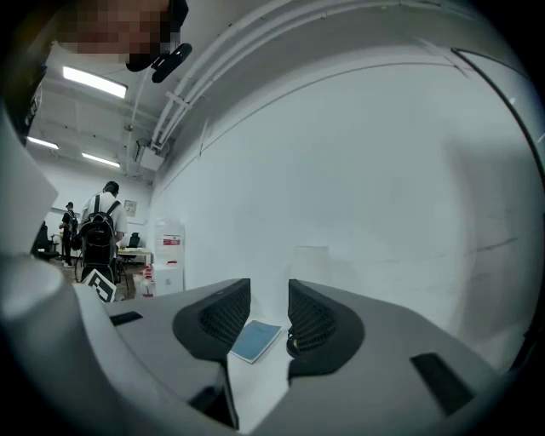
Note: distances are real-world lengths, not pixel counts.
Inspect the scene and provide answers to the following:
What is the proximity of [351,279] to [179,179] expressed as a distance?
2500 millimetres

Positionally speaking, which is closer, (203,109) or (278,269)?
(278,269)

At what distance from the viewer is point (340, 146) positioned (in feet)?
1.732

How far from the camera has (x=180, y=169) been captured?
1.894m

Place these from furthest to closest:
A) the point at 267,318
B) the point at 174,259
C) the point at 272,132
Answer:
the point at 174,259
the point at 272,132
the point at 267,318

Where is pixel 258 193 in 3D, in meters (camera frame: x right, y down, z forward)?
(-0.078, -0.145, 0.761)

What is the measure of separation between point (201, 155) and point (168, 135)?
153.7 cm

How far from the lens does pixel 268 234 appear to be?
0.669 metres

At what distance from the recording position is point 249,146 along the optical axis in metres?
0.898

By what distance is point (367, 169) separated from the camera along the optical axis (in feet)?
1.475

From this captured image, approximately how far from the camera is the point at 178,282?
1149mm

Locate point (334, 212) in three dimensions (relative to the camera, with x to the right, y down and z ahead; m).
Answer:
(0.260, -0.023, 0.505)

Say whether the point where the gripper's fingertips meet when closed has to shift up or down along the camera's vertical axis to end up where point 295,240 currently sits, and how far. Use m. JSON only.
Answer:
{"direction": "down", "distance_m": 0.050}

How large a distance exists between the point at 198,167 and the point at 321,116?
4.683 feet

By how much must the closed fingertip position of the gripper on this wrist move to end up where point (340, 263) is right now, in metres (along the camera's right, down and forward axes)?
(0.275, 0.125, 0.348)

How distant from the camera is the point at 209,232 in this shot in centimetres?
100.5

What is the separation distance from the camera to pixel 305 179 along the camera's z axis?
60.5 centimetres

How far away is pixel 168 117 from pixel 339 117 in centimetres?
292.9

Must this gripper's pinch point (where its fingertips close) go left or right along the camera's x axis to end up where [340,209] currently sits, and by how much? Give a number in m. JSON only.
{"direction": "right", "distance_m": 0.288}

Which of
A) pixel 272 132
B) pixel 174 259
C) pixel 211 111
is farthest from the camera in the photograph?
pixel 211 111

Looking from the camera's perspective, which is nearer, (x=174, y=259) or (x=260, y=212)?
(x=260, y=212)

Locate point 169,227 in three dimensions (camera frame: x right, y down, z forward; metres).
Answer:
(-1.131, 0.109, 1.208)

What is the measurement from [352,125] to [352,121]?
32 mm

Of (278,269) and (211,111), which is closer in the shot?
(278,269)

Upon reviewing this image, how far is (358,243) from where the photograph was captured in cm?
43.3

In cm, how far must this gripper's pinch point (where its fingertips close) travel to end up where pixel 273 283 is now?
56.3

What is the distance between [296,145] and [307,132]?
101 mm
